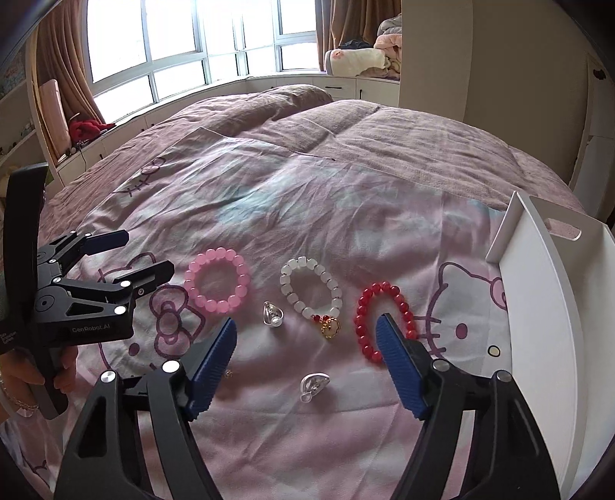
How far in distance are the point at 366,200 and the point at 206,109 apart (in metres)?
0.94

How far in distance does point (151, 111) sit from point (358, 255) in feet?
5.77

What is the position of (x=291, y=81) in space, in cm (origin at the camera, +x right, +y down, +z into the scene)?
(-13.4, -143.7, 155.9)

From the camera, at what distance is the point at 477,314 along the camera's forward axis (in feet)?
0.59

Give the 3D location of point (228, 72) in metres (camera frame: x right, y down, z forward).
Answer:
(-0.950, -2.212, 2.106)

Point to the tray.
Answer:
(538, 292)

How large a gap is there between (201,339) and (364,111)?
2.409 ft

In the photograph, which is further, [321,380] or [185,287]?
[185,287]

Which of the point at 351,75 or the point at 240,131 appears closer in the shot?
the point at 240,131

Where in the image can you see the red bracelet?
[361, 320]

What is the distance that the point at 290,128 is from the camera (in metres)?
0.47

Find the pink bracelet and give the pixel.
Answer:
(218, 281)

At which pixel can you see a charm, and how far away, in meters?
(271, 314), 0.207 meters

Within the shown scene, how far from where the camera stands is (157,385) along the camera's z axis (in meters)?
0.06

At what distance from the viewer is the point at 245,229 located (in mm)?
266

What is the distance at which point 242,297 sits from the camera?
0.723 feet

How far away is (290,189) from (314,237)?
9.2 cm

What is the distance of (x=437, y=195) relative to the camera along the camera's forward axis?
11.84 inches

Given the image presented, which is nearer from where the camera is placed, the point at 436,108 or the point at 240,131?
the point at 240,131

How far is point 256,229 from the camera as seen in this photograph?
266mm

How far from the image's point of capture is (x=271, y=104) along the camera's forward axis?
0.58 meters

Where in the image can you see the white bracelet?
[310,290]
